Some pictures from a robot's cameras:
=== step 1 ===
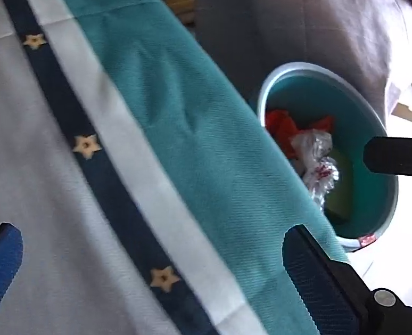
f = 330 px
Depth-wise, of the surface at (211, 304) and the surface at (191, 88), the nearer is the surface at (211, 304).
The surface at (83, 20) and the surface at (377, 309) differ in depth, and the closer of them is the surface at (377, 309).
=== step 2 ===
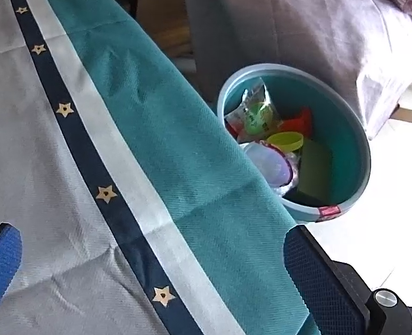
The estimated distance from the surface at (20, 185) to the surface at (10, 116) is 7.2 centimetres.
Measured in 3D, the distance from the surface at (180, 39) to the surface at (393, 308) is 81.9 centimetres.
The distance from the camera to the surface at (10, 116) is 25.2 centimetres.
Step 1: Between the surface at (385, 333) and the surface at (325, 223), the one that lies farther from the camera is the surface at (325, 223).
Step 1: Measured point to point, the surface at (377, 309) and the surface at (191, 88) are 19.7 centimetres apart.
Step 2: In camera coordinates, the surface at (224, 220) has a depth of 26.3 centimetres.
